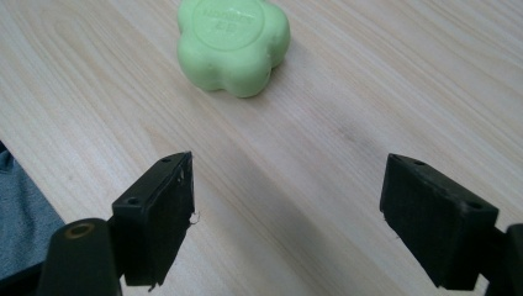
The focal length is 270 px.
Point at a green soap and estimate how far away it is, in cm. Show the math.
Position in the image: (234, 40)
Edges: (178, 48), (286, 48)
Apparent size = 286 − 178 = 108 px
Real size ≈ 5.9 cm
Depth = focal length × real size ÷ apparent size = 270 × 5.9 ÷ 108 = 14.8 cm
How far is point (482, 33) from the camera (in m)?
0.18
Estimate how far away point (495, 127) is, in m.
0.16
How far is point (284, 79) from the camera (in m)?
0.17
